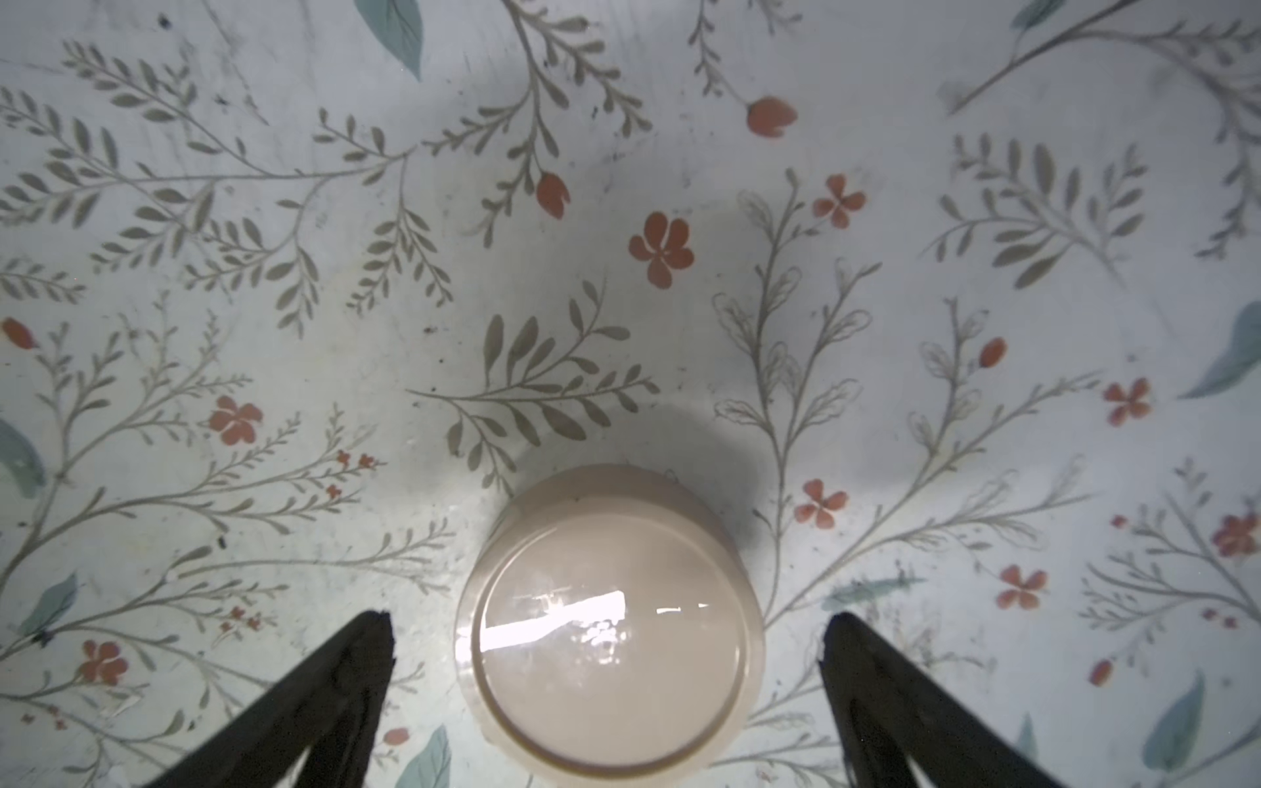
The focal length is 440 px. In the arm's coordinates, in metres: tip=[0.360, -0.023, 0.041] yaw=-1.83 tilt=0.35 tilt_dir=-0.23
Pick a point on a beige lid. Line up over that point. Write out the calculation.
Beige lid: pixel (607, 663)
Spot straight below the gripper: (614, 598)
Gap right in the image: about -0.002 m
Gap up in the image: about -0.017 m
Image right, in the arm's axes = (cos(yaw), sin(yaw)) = (cos(-1.83), sin(-1.83)) = (-0.256, -0.967)
Image up, in the arm's axes = (-sin(yaw), cos(yaw)) = (0.967, -0.256)
Move = gap right * image right + gap up * image up = -0.002 * (-0.256, -0.967) + (-0.017) * (0.967, -0.256) = (-0.016, 0.006) m
Target = tip + move = (0.360, -0.023) + (-0.016, 0.006) = (0.344, -0.017) m
Distance to move = sqrt((-0.016)^2 + 0.006^2) = 0.017 m
Lined up before the move (within 0.02 m)? 0.017 < 0.02, so yes
